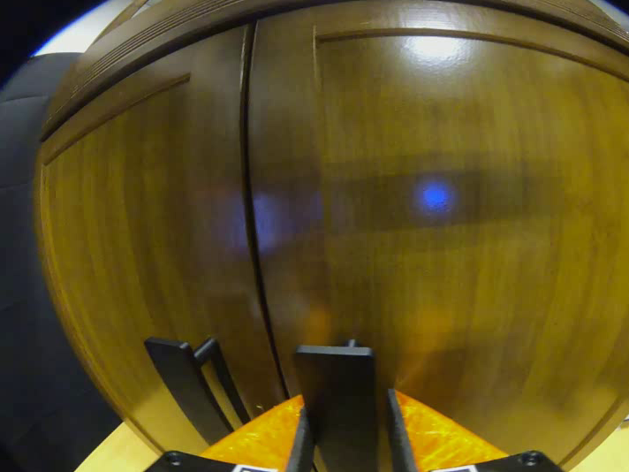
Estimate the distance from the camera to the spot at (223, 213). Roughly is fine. The spot at (223, 213) has a depth from the camera of 14 cm.
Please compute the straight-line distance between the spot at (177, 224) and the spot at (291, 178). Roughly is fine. As the crow flies, the spot at (177, 224) to the spot at (291, 178) is 7 cm.
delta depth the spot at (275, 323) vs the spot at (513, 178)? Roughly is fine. The front-to-back separation from the spot at (513, 178) back to the spot at (275, 323) is 4 cm.
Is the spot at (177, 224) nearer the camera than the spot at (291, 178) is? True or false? False.
